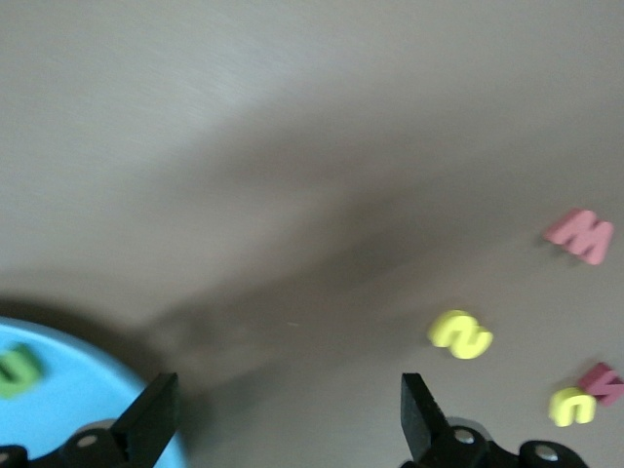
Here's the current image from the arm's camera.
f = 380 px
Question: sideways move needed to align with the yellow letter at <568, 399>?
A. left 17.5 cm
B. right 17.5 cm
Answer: B. right 17.5 cm

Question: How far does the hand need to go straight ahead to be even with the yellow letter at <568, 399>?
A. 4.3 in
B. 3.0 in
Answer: B. 3.0 in

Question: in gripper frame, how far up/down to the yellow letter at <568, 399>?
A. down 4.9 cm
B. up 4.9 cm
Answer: A. down 4.9 cm

